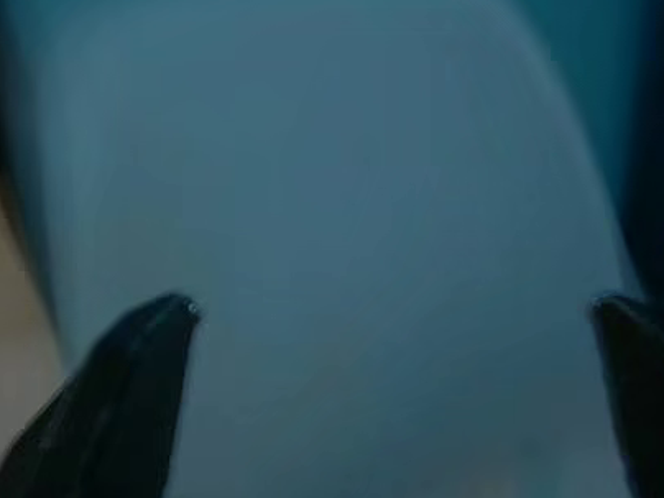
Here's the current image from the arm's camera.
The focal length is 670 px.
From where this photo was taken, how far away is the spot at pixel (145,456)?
~8.6 centimeters
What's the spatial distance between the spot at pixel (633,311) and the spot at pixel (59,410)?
~7.9 centimeters
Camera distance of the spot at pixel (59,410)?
~7.9 centimeters
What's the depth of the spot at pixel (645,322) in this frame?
~9.4 centimeters
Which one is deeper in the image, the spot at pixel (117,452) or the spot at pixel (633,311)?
the spot at pixel (633,311)
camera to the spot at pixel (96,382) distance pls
~8.2 centimeters
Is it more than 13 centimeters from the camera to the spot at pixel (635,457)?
no
